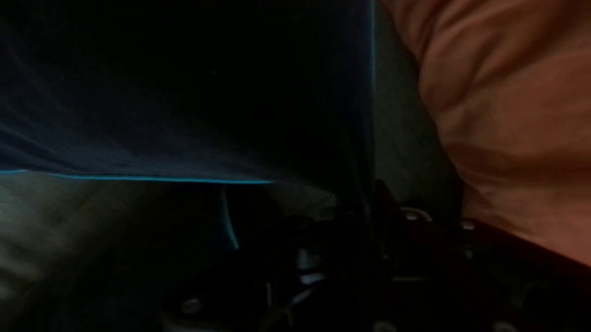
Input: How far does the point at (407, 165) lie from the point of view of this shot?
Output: I'd say 39.6cm.
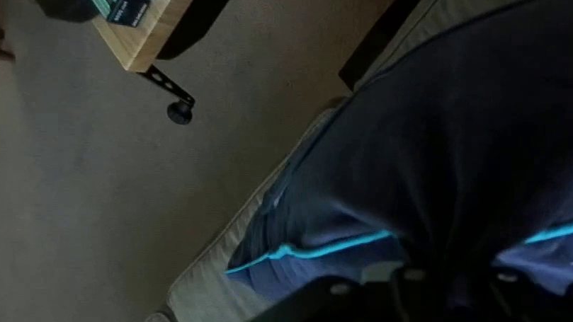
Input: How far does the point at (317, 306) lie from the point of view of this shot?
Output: I'd say 11.1cm.
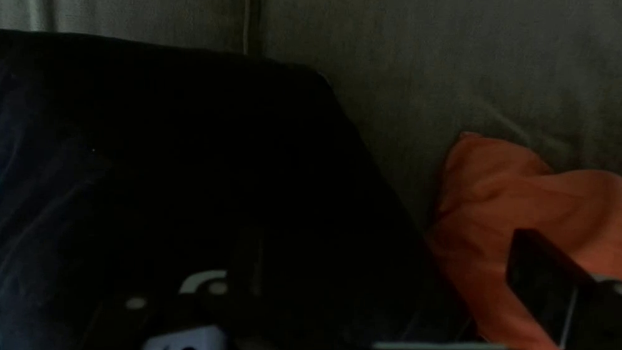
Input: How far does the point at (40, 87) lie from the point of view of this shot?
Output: I'd say 35.4cm.
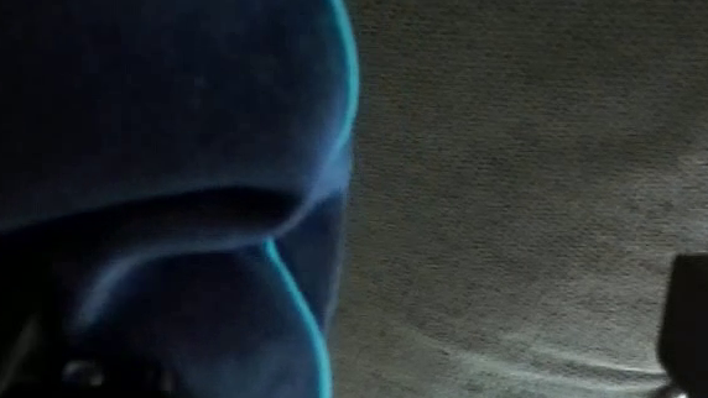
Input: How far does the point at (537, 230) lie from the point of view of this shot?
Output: I'd say 40.7cm.
